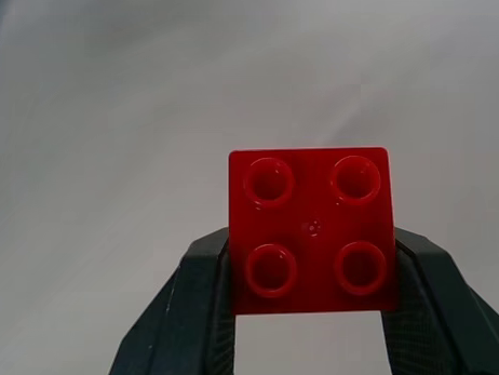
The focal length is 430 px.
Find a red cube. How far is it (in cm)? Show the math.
Location: (311, 235)
Edge pixels: (229, 233), (393, 227)
Size in pixels = √((393 − 229)² + (233 − 227)²) = 164 px
True size ≈ 3.2 cm
Depth = focal length × true size ÷ size in pixels = 430 × 3.2 ÷ 164 = 8.4 cm
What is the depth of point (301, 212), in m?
0.082
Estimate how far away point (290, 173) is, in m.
0.082
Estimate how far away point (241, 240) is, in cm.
8.2
